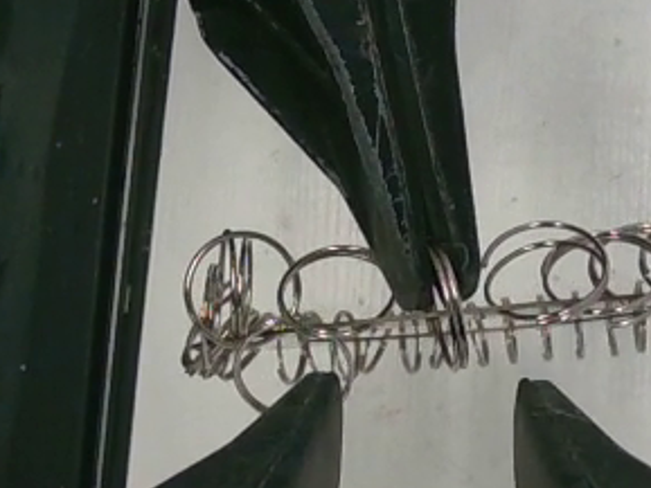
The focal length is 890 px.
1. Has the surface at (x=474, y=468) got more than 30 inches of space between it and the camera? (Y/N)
N
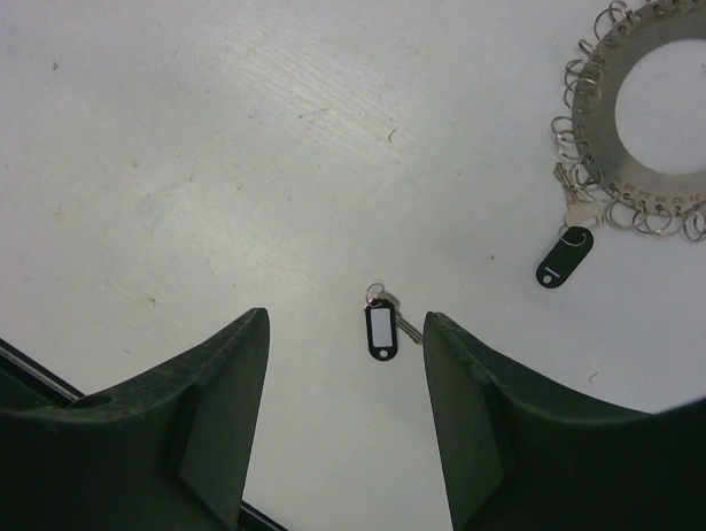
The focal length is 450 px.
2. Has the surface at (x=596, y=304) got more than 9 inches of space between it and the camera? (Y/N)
Y
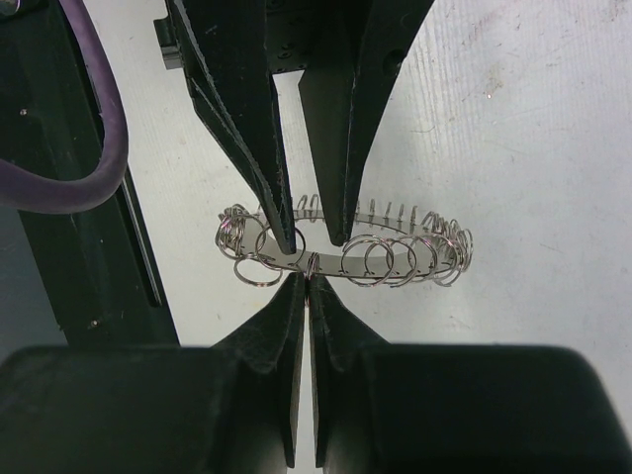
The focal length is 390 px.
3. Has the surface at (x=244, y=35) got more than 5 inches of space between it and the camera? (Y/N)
N
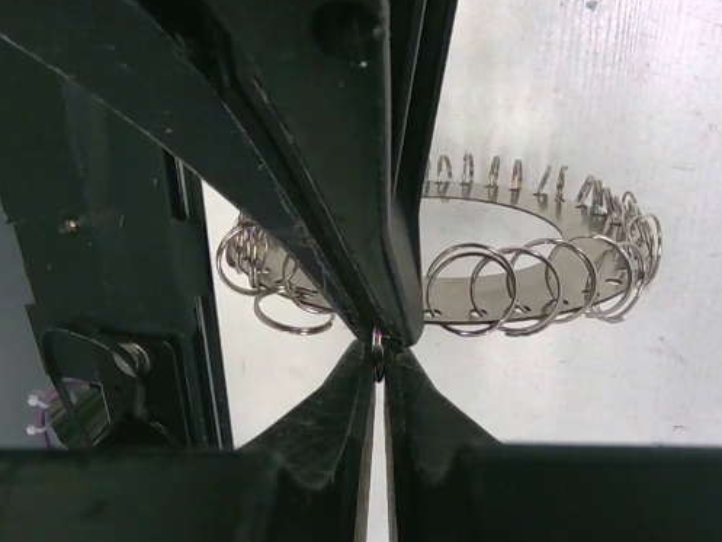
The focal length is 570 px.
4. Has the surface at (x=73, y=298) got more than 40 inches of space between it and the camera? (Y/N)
N
